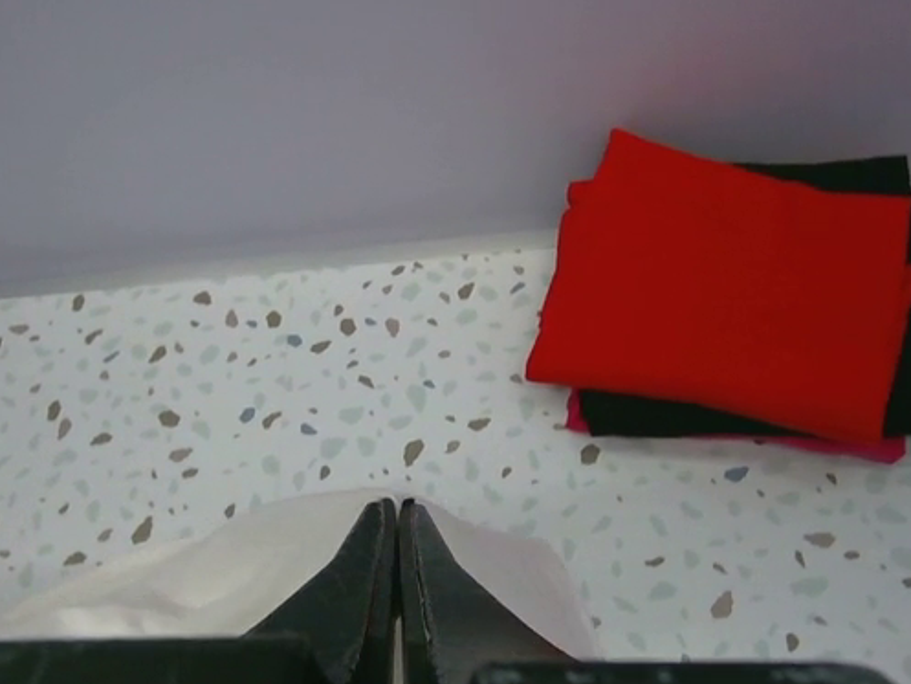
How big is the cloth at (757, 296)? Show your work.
Real size ≈ 24.4 cm
Opposite edges: (559, 251), (902, 330)
Apparent size = √((902 - 559)² + (330 - 251)²) = 352 px
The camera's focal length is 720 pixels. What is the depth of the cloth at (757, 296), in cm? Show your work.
Depth = focal length · real size / apparent size = 720 · 24.4 / 352 = 49.9 cm
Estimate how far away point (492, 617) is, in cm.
8.7
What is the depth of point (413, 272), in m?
0.667
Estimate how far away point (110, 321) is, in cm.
68.4
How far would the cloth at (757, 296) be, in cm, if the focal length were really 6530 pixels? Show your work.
Depth = focal length · real size / apparent size = 6530 · 24.4 / 352 = 452.6 cm
